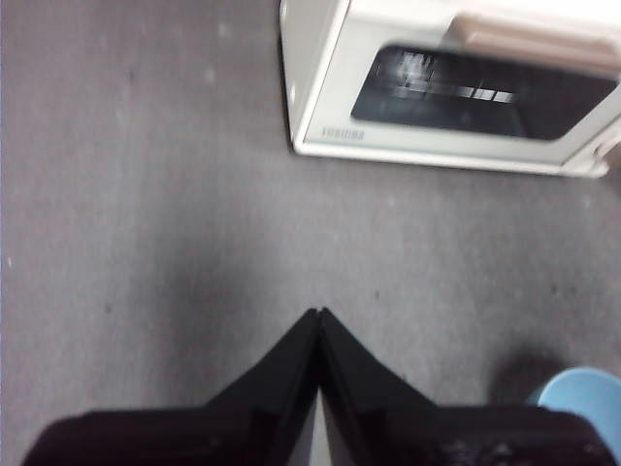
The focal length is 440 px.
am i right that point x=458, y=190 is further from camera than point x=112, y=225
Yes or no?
Yes.
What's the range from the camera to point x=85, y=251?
13.6 inches.
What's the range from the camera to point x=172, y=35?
18.9 inches.
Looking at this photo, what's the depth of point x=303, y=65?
15.0 inches.
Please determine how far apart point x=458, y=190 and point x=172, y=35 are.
13.9 inches.
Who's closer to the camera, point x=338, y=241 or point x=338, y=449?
Point x=338, y=449.
